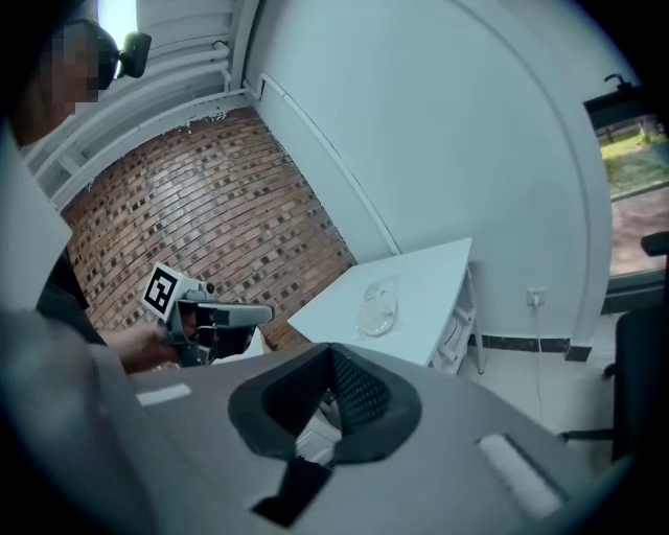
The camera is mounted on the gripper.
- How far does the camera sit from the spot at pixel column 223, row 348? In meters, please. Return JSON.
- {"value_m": 0.200}
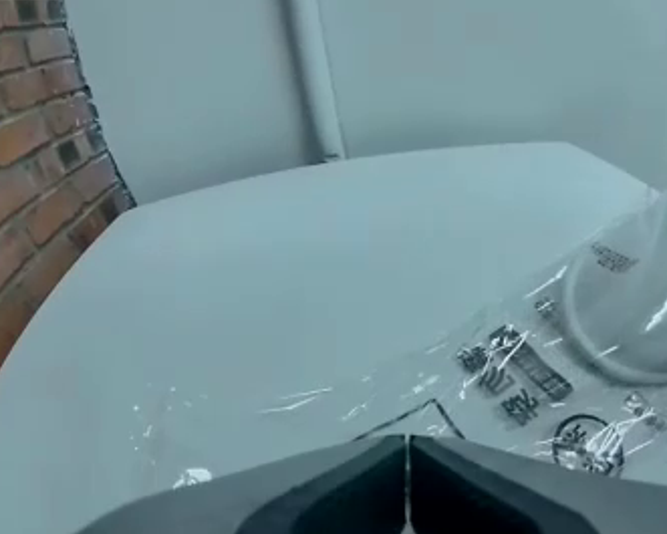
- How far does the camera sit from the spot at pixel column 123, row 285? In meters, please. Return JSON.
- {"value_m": 0.310}
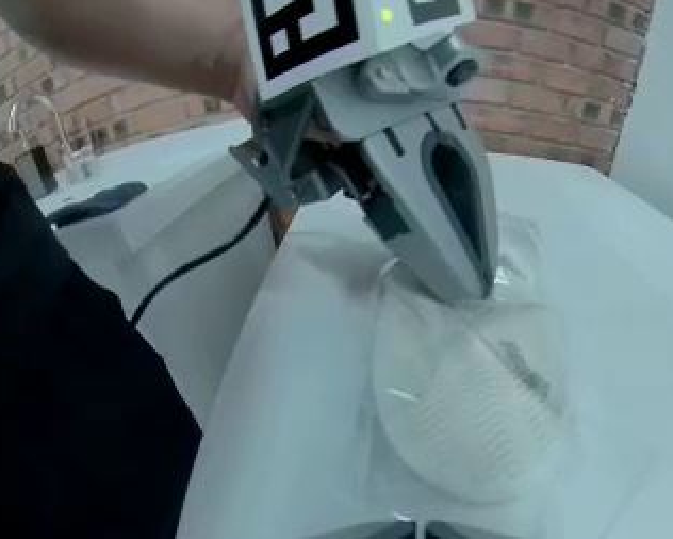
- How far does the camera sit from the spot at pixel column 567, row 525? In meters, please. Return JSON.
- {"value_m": 0.085}
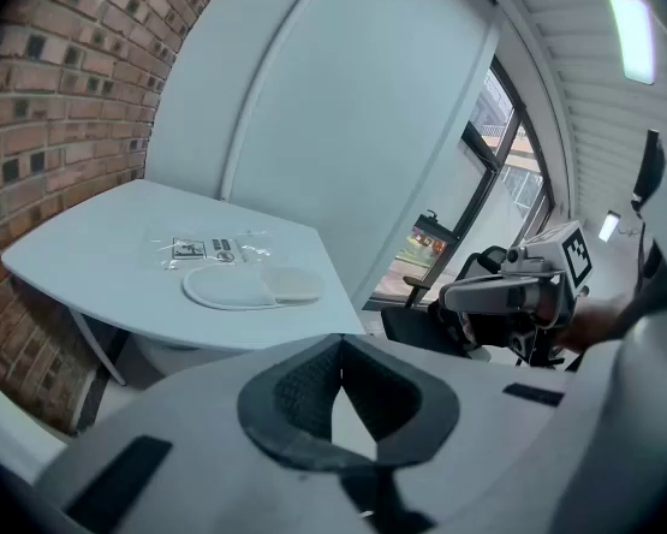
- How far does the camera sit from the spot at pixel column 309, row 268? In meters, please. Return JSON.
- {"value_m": 0.524}
